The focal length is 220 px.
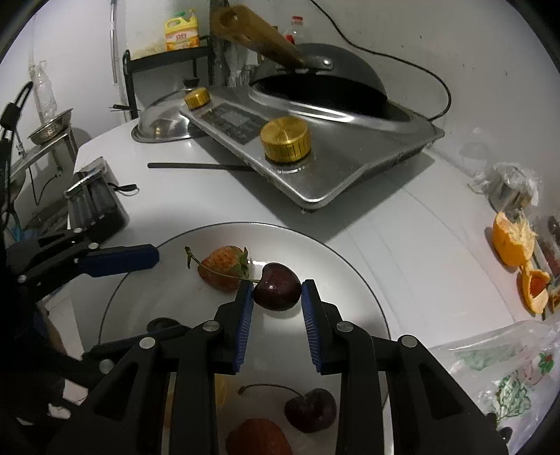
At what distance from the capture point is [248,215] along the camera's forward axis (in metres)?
0.22

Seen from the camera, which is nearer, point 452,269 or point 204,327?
point 204,327

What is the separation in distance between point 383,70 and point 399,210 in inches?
16.73

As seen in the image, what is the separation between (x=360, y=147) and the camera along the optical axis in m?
0.17

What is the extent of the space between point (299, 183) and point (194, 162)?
207 mm

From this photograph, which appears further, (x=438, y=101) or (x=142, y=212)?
(x=438, y=101)

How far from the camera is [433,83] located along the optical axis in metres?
0.31

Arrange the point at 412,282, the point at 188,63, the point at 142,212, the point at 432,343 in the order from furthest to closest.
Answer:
the point at 188,63
the point at 142,212
the point at 412,282
the point at 432,343

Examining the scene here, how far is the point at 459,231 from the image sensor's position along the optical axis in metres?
0.22

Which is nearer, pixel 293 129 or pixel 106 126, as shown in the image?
pixel 293 129

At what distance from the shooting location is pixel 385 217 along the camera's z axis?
0.752 feet

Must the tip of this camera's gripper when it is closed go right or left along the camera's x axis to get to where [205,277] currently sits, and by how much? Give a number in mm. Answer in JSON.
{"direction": "left", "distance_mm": 52}

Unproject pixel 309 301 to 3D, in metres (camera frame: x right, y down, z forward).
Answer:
(0.016, 0.036, 0.101)

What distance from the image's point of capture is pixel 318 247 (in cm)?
15.2

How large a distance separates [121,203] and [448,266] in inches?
15.91

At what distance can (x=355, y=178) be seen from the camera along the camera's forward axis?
14.9 cm

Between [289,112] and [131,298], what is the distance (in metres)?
0.24

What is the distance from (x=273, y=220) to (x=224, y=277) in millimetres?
95

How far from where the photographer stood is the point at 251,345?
0.414ft

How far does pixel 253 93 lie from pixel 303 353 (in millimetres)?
314

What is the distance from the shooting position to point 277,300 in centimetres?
11.2

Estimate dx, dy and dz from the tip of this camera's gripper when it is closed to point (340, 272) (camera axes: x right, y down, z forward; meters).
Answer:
(0.042, -0.007, 0.012)

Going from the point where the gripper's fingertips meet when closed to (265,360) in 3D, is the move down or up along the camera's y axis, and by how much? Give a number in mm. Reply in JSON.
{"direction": "down", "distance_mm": 48}

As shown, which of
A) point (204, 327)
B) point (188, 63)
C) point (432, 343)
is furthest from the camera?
point (188, 63)

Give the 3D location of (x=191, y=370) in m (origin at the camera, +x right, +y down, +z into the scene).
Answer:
(-0.027, 0.045, 0.054)

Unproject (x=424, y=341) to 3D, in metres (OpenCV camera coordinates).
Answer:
(0.123, 0.094, 0.130)

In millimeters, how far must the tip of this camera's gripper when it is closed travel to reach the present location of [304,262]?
35
